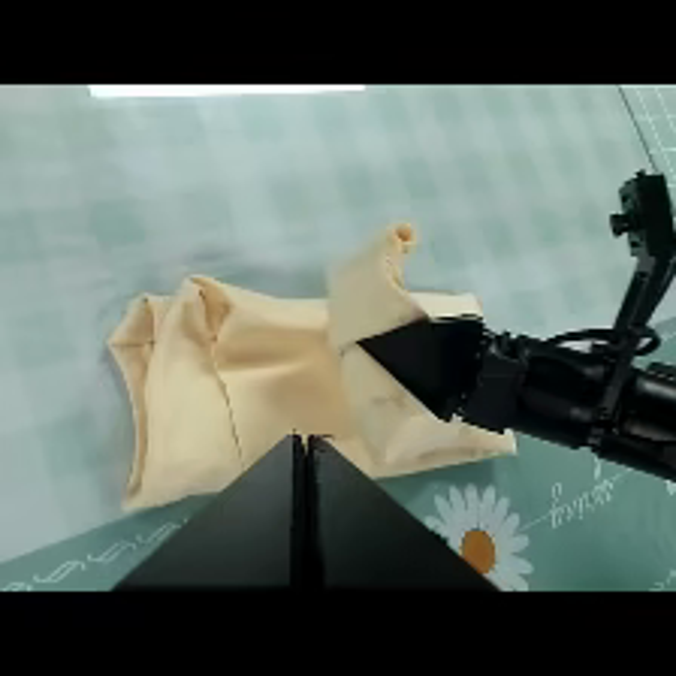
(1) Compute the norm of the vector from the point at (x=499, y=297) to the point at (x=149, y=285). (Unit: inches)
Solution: That's roughly 14.0 in.
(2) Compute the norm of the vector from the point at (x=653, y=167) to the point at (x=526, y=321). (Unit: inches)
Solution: That's roughly 13.9 in.
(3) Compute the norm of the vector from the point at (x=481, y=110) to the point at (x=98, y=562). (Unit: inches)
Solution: That's roughly 23.8 in.
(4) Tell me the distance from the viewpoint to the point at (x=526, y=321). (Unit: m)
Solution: Looks like 0.731 m.
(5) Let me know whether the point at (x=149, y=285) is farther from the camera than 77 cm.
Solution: Nope.
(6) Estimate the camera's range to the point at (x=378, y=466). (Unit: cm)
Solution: Maybe 58.7 cm.
